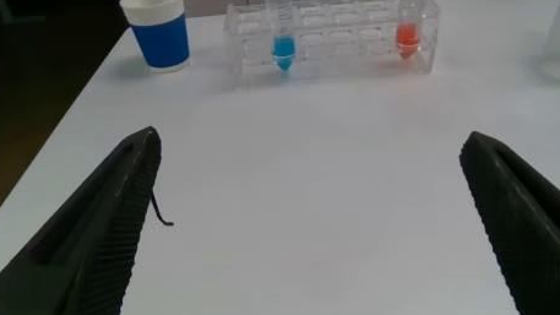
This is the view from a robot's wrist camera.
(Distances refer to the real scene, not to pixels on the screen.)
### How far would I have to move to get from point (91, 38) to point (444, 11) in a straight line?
The distance separating point (91, 38) and point (444, 11) is roughly 97.9 in.

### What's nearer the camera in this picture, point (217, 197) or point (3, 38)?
From the camera's viewpoint, the closer of point (217, 197) and point (3, 38) is point (217, 197).

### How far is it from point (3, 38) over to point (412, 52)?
The 3D distance between point (3, 38) and point (412, 52) comes to 121.0 in.

